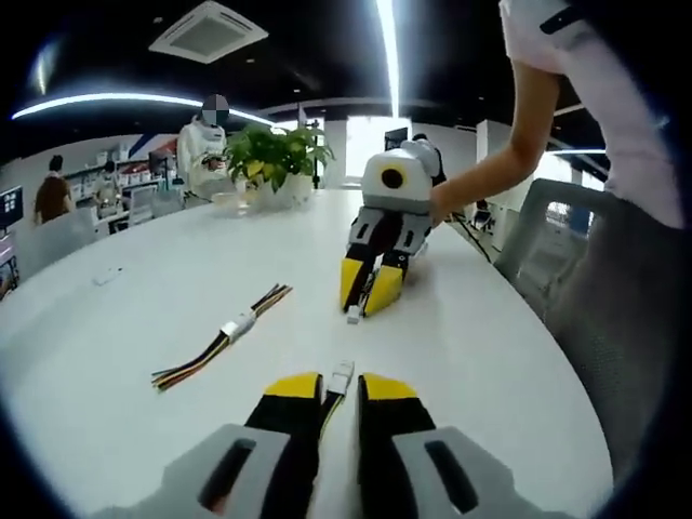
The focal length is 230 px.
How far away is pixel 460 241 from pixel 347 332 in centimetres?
37.8

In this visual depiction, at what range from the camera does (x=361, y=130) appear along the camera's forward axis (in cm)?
486.4

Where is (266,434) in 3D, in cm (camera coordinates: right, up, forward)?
(-2.3, -4.9, 5.2)

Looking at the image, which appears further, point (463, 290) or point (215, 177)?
point (215, 177)

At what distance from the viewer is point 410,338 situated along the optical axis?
160 millimetres

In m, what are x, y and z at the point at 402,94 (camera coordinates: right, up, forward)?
(1.176, 3.519, 3.499)

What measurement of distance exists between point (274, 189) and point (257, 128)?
0.243 m

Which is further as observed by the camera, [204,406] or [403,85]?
[403,85]

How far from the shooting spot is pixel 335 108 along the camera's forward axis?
15.434 ft

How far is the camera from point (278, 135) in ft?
2.008

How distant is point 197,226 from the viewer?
1.766ft

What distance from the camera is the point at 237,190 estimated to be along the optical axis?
2.504ft

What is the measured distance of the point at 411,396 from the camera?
8.0 cm

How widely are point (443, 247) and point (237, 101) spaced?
579.9 centimetres

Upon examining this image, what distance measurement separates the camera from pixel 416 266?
0.295 m

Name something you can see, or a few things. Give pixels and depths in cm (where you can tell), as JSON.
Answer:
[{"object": "small white JST connector", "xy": [343, 375], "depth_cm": 12.3}, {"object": "round white worktop", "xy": [130, 324]}]

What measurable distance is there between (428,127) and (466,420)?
588.1 centimetres

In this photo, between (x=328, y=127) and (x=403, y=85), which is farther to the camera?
(x=328, y=127)
